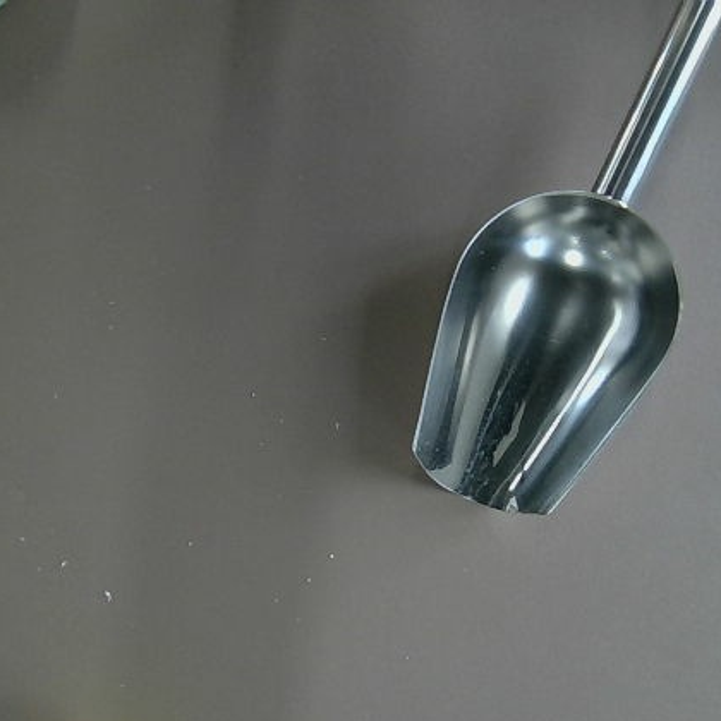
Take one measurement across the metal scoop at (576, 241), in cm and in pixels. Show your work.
True span ≈ 7.9 cm
Edge pixels: (496, 215), (675, 275)
Span in pixels = √((675 − 496)² + (275 − 215)²) = 189 px
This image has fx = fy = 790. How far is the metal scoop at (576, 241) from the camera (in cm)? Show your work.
Depth = focal length × true span ÷ span in pixels = 790 × 7.9 ÷ 189 = 33.0 cm
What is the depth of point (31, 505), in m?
0.395
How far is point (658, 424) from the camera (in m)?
0.377
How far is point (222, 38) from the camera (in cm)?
38.3
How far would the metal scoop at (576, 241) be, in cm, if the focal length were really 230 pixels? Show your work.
Depth = focal length × true span ÷ span in pixels = 230 × 7.9 ÷ 189 = 9.6 cm
